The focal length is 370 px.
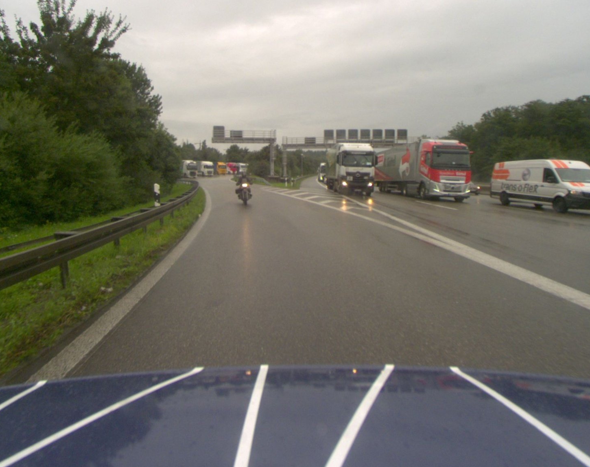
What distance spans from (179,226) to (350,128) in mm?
52168

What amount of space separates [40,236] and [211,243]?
5140 millimetres

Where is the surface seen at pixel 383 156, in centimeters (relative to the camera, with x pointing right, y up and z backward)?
(816, 731, -3491)

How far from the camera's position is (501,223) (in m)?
13.1

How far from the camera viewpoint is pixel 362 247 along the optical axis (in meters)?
8.39

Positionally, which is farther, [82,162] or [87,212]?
[87,212]

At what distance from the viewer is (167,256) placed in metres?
7.94

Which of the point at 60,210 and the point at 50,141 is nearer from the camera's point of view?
the point at 50,141

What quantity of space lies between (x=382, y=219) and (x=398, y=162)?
58.5 ft

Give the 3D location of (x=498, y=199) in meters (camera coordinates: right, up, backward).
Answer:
(12.03, 2.19, -23.15)

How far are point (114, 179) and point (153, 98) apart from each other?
1618 centimetres

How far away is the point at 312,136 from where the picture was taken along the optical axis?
58.7 meters

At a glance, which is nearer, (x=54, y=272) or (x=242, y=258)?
(x=54, y=272)

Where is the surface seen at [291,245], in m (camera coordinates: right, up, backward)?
(-0.11, -0.24, -8.85)

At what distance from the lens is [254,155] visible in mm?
72316

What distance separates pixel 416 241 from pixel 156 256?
6.05 m

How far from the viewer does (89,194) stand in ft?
51.4

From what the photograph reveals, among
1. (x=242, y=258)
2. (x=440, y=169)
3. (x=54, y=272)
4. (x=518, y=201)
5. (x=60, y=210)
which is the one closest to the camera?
(x=54, y=272)

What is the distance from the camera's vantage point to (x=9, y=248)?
332 inches

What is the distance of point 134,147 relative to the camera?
23.1 meters

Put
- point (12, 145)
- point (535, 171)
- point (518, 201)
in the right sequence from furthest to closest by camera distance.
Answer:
point (518, 201) > point (535, 171) > point (12, 145)

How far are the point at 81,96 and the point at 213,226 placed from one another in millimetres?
9541

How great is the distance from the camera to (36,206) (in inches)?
494
